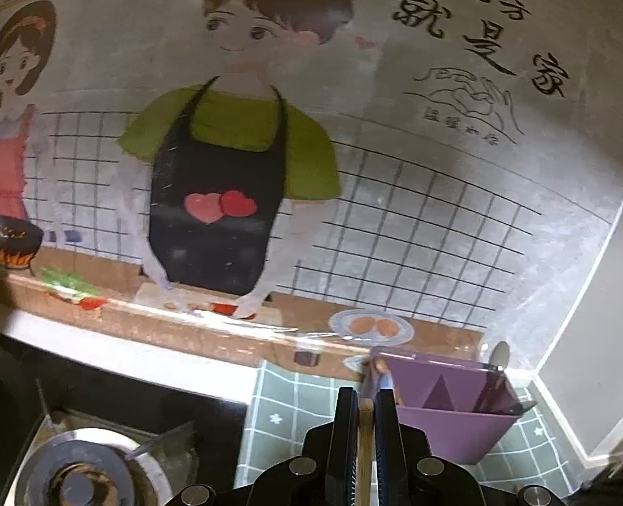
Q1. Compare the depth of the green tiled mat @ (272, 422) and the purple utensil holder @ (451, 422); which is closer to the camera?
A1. The purple utensil holder

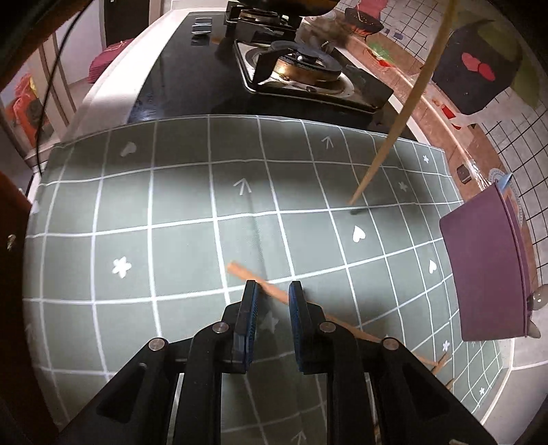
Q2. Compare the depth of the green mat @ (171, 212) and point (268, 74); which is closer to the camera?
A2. The green mat @ (171, 212)

